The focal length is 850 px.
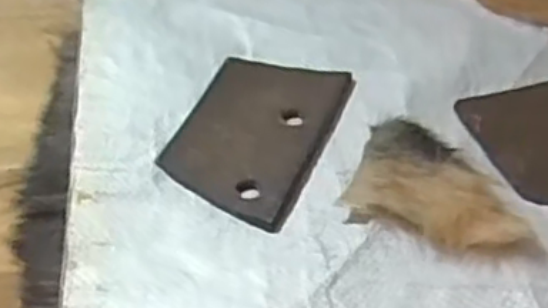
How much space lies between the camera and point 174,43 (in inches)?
25.63

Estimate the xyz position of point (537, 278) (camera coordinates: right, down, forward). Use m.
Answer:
(0.151, 0.071, 0.471)

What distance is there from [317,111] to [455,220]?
0.155 metres

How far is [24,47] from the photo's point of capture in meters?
0.655

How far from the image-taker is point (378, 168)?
1.741 feet

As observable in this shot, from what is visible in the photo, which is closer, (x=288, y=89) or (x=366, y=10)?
(x=288, y=89)

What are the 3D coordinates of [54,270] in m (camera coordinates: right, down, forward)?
(-0.119, 0.064, 0.477)

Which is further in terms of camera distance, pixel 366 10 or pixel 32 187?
pixel 366 10

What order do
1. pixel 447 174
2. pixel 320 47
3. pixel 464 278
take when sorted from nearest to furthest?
pixel 464 278
pixel 447 174
pixel 320 47

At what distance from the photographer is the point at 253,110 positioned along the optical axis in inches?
23.57

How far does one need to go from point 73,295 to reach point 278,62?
0.264 metres

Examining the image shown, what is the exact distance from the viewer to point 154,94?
1.970 feet

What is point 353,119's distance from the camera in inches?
23.87

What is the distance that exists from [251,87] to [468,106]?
0.160 meters

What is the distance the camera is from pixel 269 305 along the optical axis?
0.458 m

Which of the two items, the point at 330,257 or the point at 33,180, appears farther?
the point at 33,180

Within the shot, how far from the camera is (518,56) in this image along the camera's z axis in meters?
0.665

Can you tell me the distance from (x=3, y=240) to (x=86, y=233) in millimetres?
49

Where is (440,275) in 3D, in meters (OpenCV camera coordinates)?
(0.096, 0.071, 0.482)

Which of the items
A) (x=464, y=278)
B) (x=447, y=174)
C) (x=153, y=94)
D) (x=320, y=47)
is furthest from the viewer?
(x=320, y=47)

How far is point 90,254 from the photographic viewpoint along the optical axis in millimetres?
487

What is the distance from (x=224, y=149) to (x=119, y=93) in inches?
3.46

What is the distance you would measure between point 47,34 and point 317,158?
23.2 centimetres
